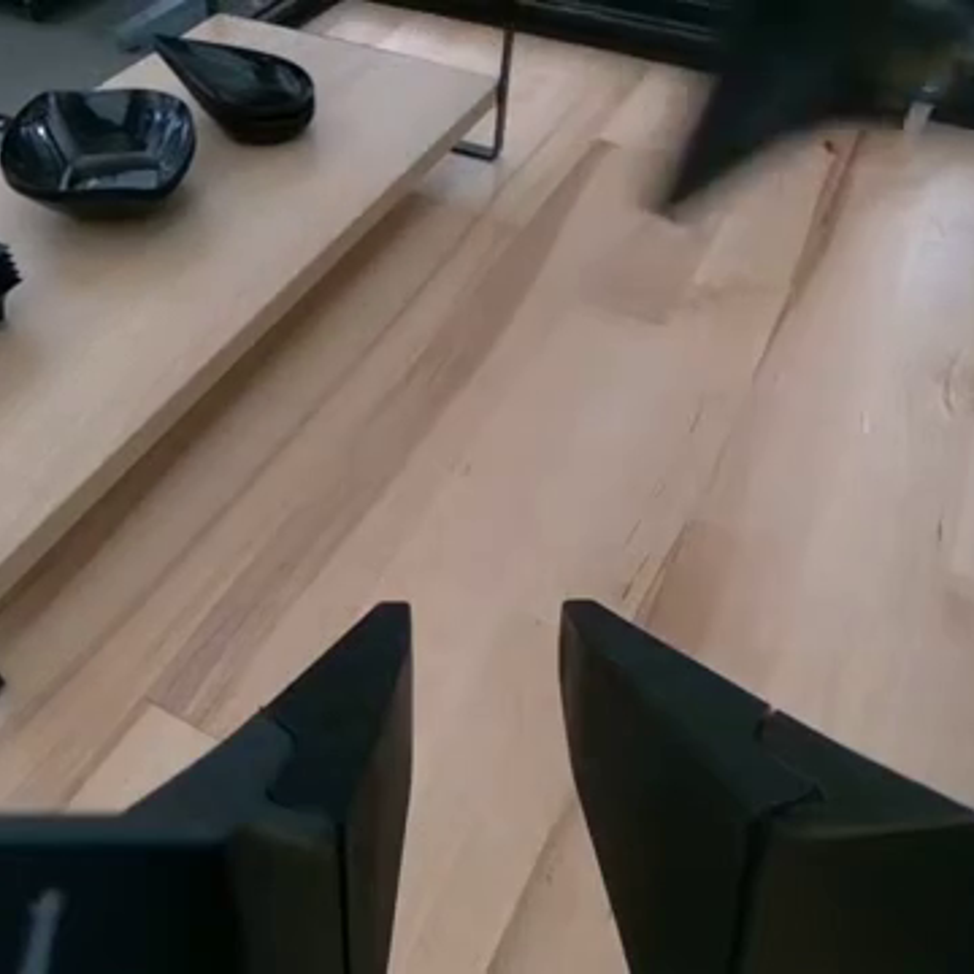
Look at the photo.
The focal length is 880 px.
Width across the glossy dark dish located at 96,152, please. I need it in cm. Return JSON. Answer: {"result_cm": 9}
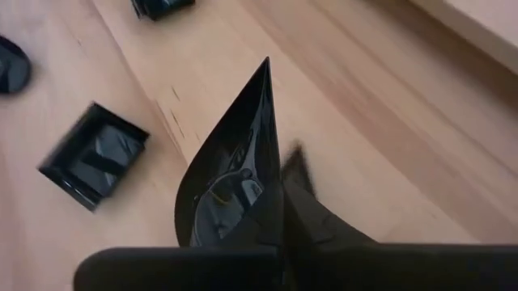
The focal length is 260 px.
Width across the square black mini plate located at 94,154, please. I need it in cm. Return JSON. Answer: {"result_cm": 6}
